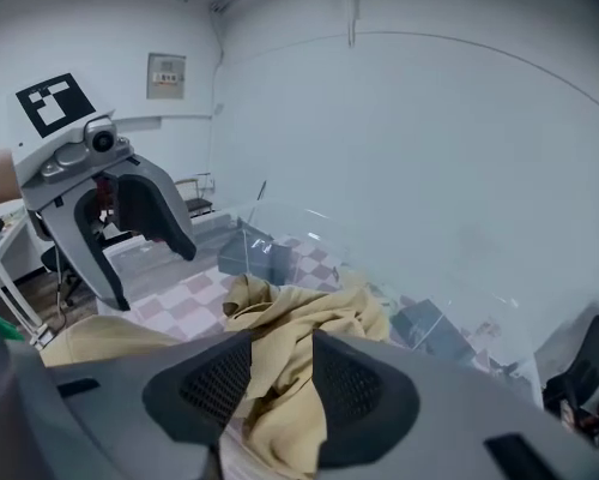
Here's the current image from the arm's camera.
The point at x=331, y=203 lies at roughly 1.546 meters from the camera.
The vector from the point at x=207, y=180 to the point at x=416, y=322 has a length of 2.762 meters.
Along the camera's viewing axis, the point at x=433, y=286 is 1.230 meters out.
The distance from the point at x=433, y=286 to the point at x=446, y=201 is 0.646 meters.
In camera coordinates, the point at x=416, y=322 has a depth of 0.451 meters.
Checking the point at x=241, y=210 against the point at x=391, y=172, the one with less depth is the point at x=241, y=210.
